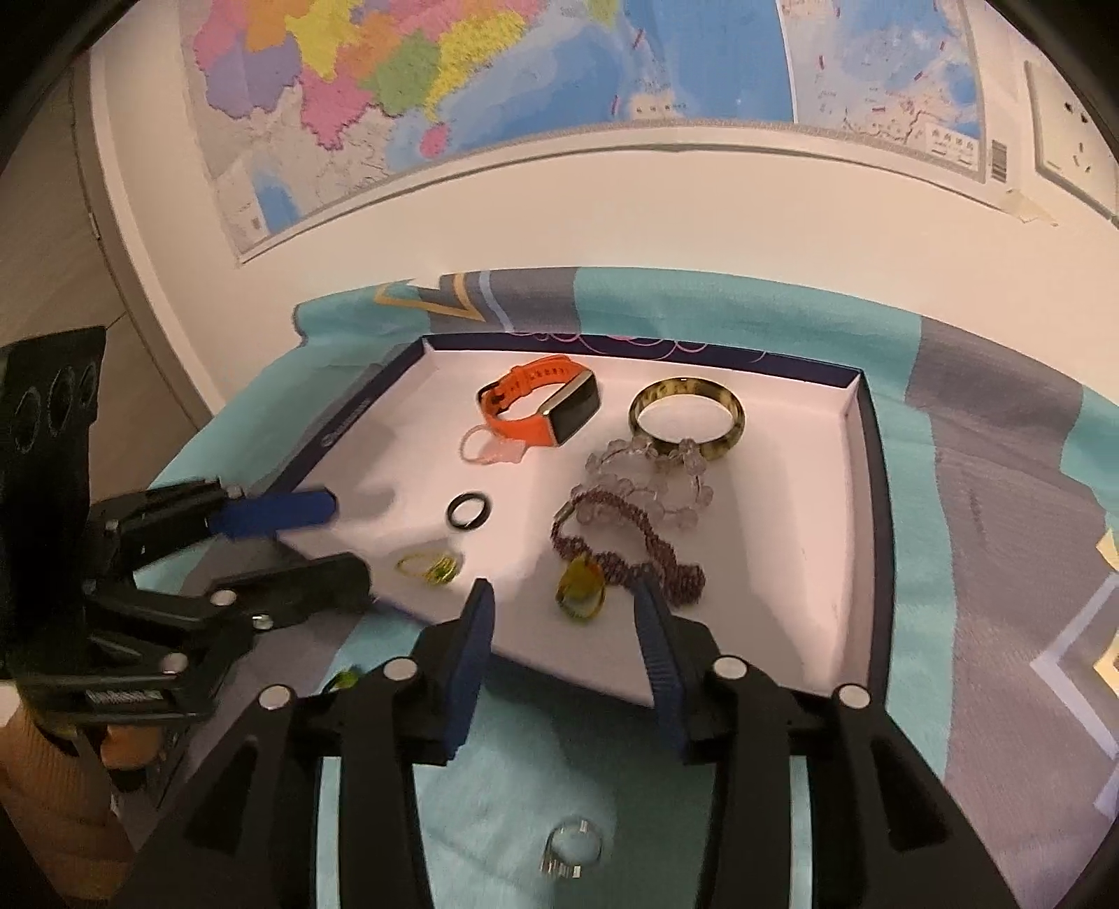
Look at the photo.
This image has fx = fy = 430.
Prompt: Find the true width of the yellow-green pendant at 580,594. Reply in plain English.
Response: The true width of the yellow-green pendant at 580,594 is 1.8 centimeters.

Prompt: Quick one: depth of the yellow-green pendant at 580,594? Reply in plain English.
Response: In this image, the depth of the yellow-green pendant at 580,594 is roughly 15.9 centimeters.

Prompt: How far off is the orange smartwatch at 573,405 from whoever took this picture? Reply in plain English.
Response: The estimated depth of the orange smartwatch at 573,405 from the camera is 22.1 centimeters.

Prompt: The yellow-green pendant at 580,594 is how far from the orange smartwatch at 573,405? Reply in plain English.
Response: Taking depth into account, the orange smartwatch at 573,405 and the yellow-green pendant at 580,594 are 10.4 centimeters apart.

